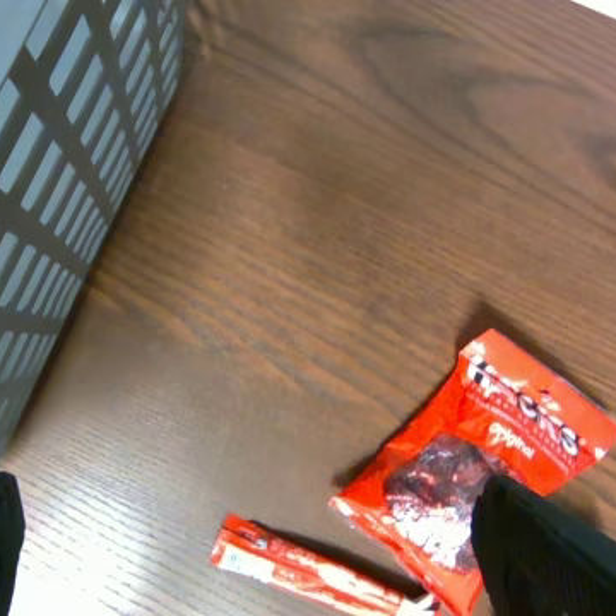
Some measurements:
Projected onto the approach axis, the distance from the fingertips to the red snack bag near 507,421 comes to 21.1 cm.
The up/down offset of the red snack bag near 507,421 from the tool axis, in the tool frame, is 14.5 cm down.
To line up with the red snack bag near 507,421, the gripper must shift right.
